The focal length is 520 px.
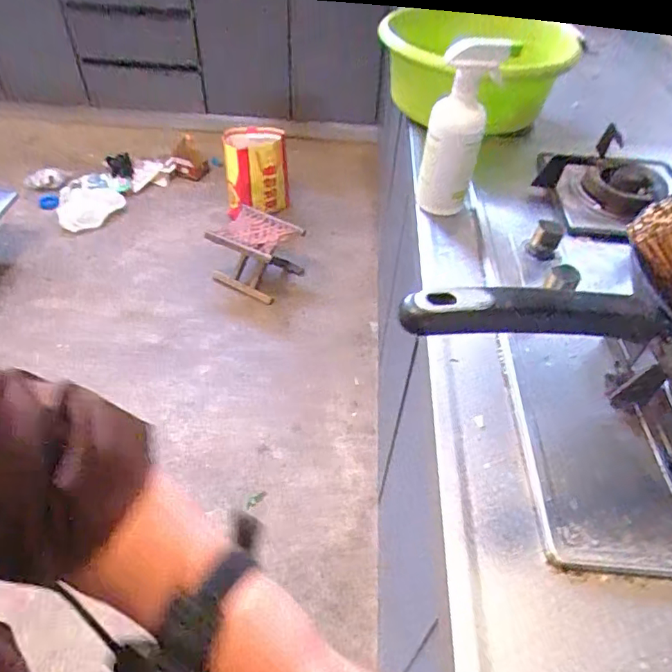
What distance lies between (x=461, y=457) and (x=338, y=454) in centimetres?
100.2

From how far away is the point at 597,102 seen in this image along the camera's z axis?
3.412 ft

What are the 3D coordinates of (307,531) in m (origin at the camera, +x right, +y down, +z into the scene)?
(-0.070, 0.487, 1.294)

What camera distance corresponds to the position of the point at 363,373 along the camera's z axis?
1.637 m

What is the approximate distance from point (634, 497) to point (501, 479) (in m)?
0.110

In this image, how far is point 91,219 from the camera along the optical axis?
6.892 feet

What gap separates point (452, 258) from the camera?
73.7cm

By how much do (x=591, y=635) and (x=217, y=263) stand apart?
1666 mm

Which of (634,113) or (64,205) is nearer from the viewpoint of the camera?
(634,113)

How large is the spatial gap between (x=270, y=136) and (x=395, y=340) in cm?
105.9

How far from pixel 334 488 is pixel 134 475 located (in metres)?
1.203

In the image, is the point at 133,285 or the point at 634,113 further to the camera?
the point at 133,285

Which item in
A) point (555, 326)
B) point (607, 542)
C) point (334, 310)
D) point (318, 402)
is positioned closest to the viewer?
point (555, 326)

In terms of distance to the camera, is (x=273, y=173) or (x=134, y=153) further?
(x=134, y=153)

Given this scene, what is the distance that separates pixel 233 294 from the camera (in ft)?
6.196

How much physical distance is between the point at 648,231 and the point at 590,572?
27.4cm

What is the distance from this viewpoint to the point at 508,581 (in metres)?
0.409

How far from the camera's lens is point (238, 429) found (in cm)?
150.2

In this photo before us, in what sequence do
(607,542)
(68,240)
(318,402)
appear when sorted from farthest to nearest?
(68,240) > (318,402) > (607,542)

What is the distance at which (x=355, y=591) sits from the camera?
1.269 meters

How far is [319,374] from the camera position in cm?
165.8

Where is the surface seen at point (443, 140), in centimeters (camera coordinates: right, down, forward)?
(14.3, -26.1, 69.4)

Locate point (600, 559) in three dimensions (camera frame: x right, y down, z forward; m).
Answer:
(0.212, 0.178, 0.416)
